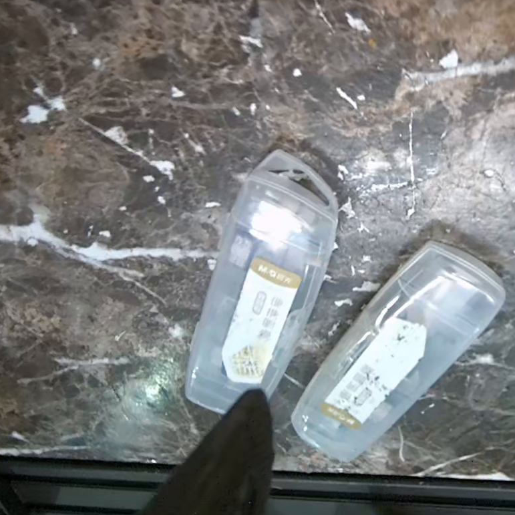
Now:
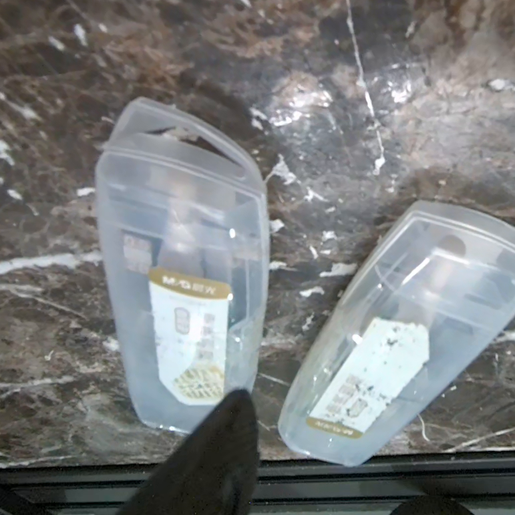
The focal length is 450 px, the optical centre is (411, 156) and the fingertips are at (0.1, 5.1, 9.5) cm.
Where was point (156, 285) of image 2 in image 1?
[252, 272]
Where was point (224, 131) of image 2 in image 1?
[322, 177]
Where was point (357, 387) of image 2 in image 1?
[367, 376]
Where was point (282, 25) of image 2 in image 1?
[372, 121]
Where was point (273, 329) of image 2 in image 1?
[306, 331]
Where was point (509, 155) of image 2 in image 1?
[491, 218]
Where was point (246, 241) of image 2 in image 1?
[318, 249]
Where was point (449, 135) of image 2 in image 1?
[456, 200]
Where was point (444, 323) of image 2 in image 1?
[436, 332]
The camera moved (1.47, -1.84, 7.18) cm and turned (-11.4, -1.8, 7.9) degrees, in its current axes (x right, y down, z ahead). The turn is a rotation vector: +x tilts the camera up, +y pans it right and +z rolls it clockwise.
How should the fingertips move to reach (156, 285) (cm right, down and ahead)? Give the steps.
In image 1: (252, 272)
Lens distortion: small
Without the rotation = (252, 272) rotated by (11.4, 1.8, -7.9) degrees = (283, 198)
Shift in x = 283 - 156 = 127 px
Pixels from centre = 283 - 411 = -128 px
Depth = (focal length * move right - pixels from centre * move ahead) / shift = (450 * 1.47 - (-128) * 7.18) / 127 = (661.5 - (-919.04)) / 127 = 1580.54 / 127 = 12.4 cm
Right of the camera: about -7.0 cm
Down from the camera: about 3.3 cm
Offset = (right, down, depth) - fingertips = (-7.0, 3.3, 12.4) - (0.1, 5.1, 9.5) = (-7.1, -1.8, 2.9) cm
Is that point where the fingertips would close? no
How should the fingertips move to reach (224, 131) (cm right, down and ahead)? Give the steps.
In image 1: (322, 177)
Lens distortion: small
Without the rotation = (322, 177) rotated by (11.4, 1.8, -7.9) degrees = (333, 99)
Shift in x = 333 - 224 = 109 px
Pixels from centre = 333 - 411 = -78 px
Depth = (focal length * move right - pixels from centre * move ahead) / shift = (450 * 1.47 - (-78) * 7.18) / 109 = (661.5 - (-560.04)) / 109 = 1221.54 / 109 = 11.2 cm
Right of the camera = (x - centre x) * depth / focal length = (224 - 411) * 11.2 / 450 = -4.7 cm
Down from the camera = (y - centre y) * depth / focal length = (131 - 156) * 11.2 / 450 = -0.6 cm
Offset = (right, down, depth) - fingertips = (-4.7, -0.6, 11.2) - (0.1, 5.1, 9.5) = (-4.8, -5.7, 1.7) cm
Is that point where the fingertips would close? no
